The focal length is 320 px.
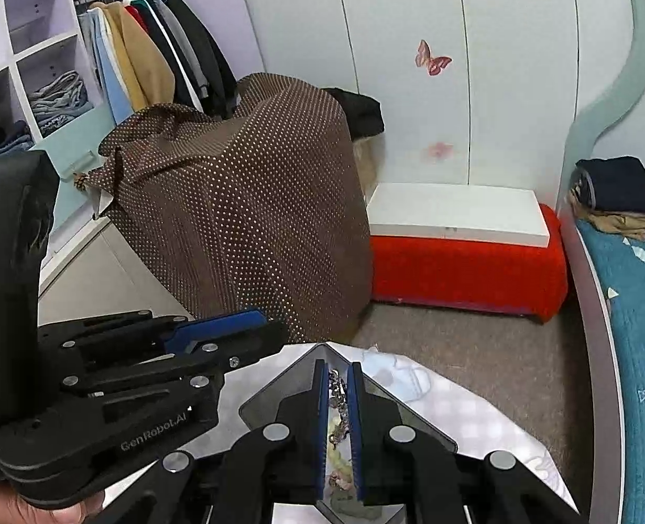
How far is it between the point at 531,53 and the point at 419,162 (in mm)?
615

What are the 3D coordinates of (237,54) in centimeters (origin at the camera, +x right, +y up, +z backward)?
(-32.7, 79.6, -102.2)

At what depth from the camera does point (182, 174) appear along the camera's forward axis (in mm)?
583

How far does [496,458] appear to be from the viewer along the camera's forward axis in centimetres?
5.8

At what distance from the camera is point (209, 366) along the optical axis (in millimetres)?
117

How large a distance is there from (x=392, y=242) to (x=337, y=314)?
0.307m

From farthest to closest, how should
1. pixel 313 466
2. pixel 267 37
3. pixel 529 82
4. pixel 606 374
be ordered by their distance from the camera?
pixel 267 37
pixel 529 82
pixel 606 374
pixel 313 466

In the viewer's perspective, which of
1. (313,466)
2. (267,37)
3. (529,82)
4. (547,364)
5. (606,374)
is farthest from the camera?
(267,37)

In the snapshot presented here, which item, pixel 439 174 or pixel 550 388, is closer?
pixel 550 388

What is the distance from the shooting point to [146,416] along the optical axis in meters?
0.077

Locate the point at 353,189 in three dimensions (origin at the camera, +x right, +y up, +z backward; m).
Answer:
(0.088, 0.207, -0.910)

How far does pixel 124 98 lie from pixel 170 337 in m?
0.931

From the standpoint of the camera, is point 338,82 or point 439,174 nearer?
point 338,82

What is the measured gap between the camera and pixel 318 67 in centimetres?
104.4

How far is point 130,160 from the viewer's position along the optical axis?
2.252ft

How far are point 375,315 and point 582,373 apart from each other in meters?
0.838

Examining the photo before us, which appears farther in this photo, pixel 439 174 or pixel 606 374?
pixel 439 174

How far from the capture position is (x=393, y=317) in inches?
47.94

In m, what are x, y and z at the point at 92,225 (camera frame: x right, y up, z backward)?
(-0.626, 0.114, -0.717)

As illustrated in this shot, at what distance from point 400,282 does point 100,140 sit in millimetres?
1094

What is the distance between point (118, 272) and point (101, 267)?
62 millimetres

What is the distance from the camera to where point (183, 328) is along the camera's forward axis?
0.152 m

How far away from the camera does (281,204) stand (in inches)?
26.20
